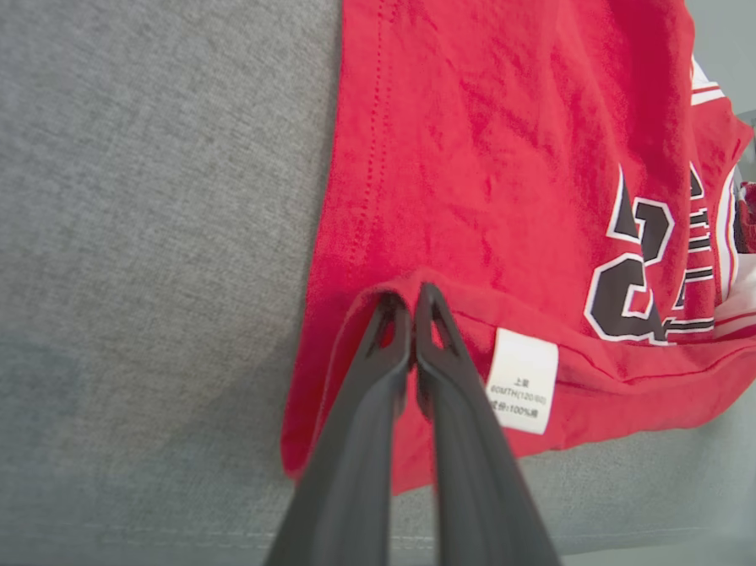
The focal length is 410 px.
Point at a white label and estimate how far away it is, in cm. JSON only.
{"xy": [522, 391], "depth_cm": 14.0}
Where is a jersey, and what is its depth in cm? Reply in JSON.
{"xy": [481, 152], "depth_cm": 15.0}
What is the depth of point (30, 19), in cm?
7.9
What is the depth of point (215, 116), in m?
0.101
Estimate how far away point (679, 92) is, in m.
0.204
